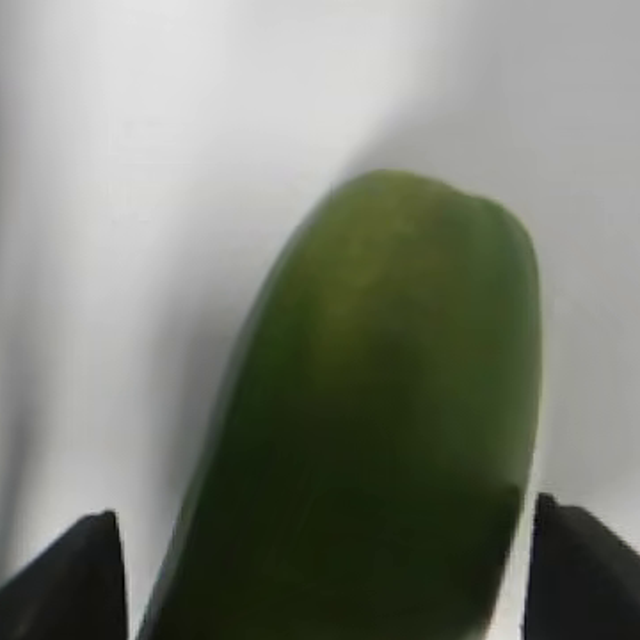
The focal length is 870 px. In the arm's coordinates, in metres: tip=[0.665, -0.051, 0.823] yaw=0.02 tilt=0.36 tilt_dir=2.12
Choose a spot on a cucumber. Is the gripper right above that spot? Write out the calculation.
Cucumber: at (315, 626)
Going straight down, the gripper lands at: (327, 573)
Gap right in the picture ≈ 0.002 m
Gap up in the picture ≈ 0.001 m
Picture right, in the arm's axes = (cos(yaw), sin(yaw)) = (cos(0.02), sin(0.02)) = (1.000, 0.020)
Picture up, in the arm's axes = (-sin(yaw), cos(yaw)) = (-0.020, 1.000)
Move = gap right · picture right + gap up · picture up = 0.002 · (1.000, 0.020) + 0.001 · (-0.020, 1.000) = (0.002, 0.001) m
New position = tip + move = (0.665, -0.051) + (0.002, 0.001) = (0.667, -0.050) m
Length of the move = √(0.002² + 0.001²) = 0.002 m
Lined up (within 0.02 m)? 0.002 < 0.02, so yes
